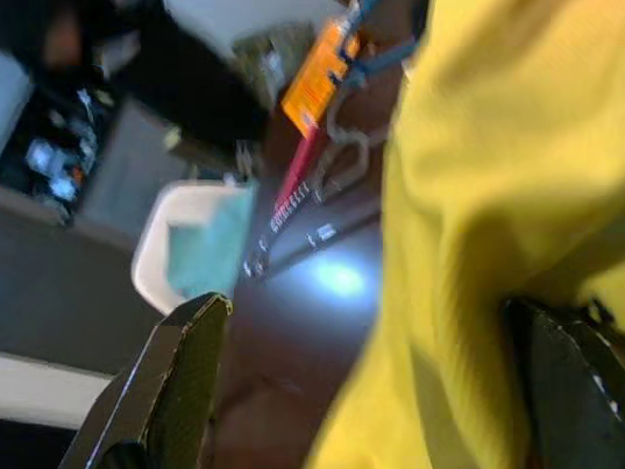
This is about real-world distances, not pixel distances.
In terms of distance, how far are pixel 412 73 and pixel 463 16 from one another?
0.049 ft

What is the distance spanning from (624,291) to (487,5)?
0.198 feet

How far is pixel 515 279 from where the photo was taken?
91 millimetres

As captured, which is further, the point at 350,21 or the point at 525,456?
the point at 350,21

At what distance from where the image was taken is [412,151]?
3.91 inches

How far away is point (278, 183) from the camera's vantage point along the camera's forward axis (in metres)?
0.60

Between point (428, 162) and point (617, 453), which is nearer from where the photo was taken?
point (617, 453)

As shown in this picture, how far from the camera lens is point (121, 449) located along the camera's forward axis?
0.216 ft

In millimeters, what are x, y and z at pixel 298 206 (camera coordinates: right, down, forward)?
(-15, -30, 519)

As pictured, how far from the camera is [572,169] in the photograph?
0.07m

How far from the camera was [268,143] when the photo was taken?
69.2cm

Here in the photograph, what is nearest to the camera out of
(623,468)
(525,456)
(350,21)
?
(623,468)

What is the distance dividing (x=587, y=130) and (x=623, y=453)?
48 mm

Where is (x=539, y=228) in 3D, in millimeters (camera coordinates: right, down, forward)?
(40, -1, 82)

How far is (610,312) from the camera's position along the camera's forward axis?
8.7 cm

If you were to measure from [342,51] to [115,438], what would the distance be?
21.98 inches

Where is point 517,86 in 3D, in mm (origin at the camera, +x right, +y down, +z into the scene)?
(37, -27, 86)

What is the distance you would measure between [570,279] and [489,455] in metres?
0.04

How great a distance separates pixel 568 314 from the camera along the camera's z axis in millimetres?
84

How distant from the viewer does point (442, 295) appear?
90mm

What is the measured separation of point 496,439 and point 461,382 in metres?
0.01

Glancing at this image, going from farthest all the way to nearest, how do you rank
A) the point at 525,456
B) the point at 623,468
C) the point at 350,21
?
the point at 350,21 > the point at 525,456 > the point at 623,468
